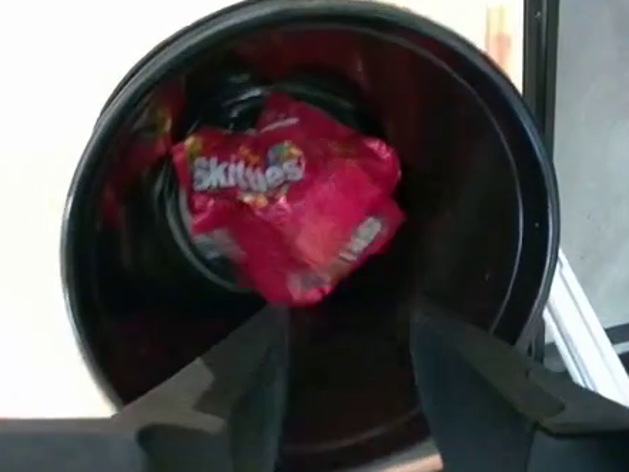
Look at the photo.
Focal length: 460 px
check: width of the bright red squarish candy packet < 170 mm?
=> Yes
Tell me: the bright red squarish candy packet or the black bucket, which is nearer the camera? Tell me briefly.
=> That would be the black bucket.
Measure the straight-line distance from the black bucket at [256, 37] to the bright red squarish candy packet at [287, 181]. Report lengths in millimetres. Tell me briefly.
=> Straight line: 95 mm.
